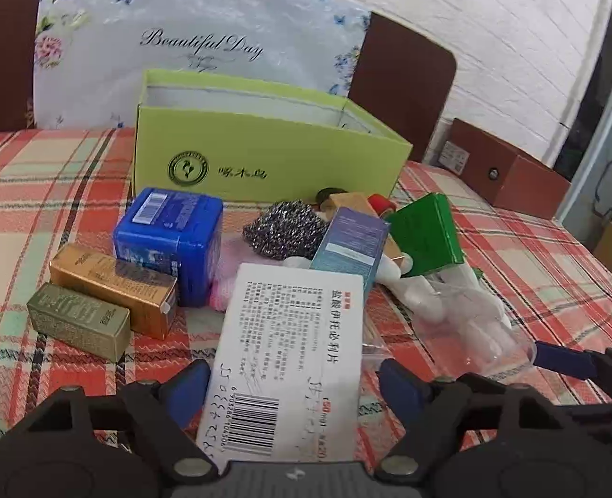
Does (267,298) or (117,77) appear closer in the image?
(267,298)

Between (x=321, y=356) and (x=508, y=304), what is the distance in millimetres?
288

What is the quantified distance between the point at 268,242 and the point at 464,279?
0.173 metres

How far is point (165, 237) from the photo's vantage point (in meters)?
0.181

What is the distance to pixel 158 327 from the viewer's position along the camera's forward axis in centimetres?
17.9

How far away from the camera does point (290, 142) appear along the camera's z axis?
307 mm

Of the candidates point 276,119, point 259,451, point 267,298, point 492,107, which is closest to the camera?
point 259,451

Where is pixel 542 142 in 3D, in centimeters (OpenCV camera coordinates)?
(66.6, -31.6, 79.8)

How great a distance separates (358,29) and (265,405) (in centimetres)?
54.0

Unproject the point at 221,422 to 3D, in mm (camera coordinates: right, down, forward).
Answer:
(-33, 68, 124)

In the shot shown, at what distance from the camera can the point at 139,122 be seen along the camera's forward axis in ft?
0.792

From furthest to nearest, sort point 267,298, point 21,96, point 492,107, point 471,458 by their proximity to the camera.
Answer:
point 492,107, point 21,96, point 267,298, point 471,458

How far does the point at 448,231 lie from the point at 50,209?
331 mm

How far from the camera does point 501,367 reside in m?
0.245

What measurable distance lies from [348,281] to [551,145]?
1005 millimetres

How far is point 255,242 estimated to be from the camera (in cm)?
24.4

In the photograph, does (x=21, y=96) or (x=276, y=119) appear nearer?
(x=276, y=119)

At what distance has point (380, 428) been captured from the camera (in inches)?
6.83

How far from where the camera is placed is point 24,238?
0.682 feet

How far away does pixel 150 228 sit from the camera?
18.2 cm

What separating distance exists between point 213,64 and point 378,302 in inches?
15.39

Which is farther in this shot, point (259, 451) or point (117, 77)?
point (117, 77)

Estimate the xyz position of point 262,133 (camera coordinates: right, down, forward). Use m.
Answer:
(-0.037, -0.100, 0.291)
